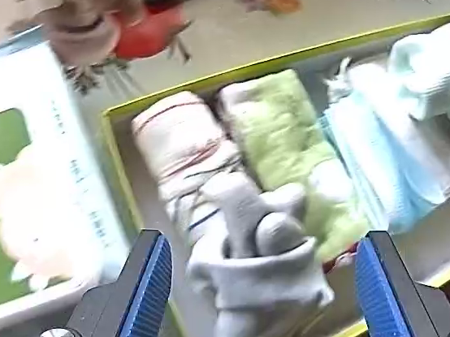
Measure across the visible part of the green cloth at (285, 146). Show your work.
True span ≈ 10.1 cm
Edges: (252, 80), (340, 254)
Apparent span = √((340 - 252)² + (254 - 80)²) = 195 px
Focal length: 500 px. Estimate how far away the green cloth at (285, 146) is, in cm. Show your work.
Distance from the camera = focal length · true span / apparent span = 500 · 10.1 / 195 = 25.9 cm
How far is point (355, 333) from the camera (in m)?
0.236
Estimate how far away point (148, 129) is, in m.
0.245
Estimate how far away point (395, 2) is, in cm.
37.8
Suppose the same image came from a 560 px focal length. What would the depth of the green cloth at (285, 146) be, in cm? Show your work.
Distance from the camera = focal length · true span / apparent span = 560 · 10.1 / 195 = 29.0 cm
